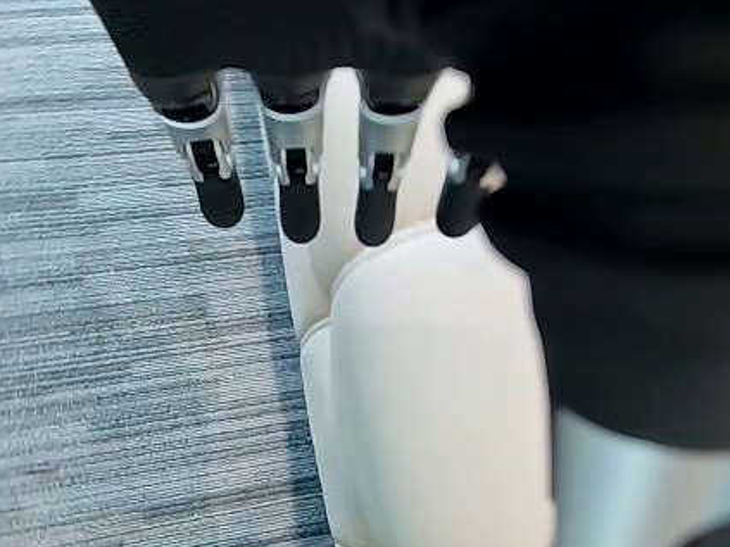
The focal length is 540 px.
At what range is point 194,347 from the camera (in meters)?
0.652

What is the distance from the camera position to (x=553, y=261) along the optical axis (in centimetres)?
6.1

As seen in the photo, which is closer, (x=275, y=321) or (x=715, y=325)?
(x=715, y=325)

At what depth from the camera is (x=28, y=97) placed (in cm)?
72.8

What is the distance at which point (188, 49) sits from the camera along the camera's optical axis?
0.081 metres

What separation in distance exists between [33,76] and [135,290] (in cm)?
32.1

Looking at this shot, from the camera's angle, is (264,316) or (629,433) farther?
(264,316)

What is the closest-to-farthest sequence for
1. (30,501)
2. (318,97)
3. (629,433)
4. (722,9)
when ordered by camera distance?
(722,9), (629,433), (318,97), (30,501)

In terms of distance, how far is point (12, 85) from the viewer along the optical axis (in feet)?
2.394

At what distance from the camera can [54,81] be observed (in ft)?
2.434

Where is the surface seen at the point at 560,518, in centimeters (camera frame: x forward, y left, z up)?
(7.6, -2.9, -3.6)

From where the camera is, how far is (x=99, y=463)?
0.587 meters

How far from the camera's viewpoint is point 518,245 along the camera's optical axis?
0.065 meters

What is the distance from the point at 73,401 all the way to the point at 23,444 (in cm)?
6.4

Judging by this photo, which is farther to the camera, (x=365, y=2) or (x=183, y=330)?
(x=183, y=330)

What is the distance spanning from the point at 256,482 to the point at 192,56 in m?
0.599

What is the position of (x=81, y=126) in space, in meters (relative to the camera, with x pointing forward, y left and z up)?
(0.726, 0.363, 0.186)

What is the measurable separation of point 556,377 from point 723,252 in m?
0.025

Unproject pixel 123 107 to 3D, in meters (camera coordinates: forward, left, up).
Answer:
(0.746, 0.319, 0.216)

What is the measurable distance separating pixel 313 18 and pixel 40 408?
0.661m

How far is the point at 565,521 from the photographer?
76 millimetres

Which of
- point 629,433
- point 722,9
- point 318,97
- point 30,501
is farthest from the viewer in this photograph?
point 30,501
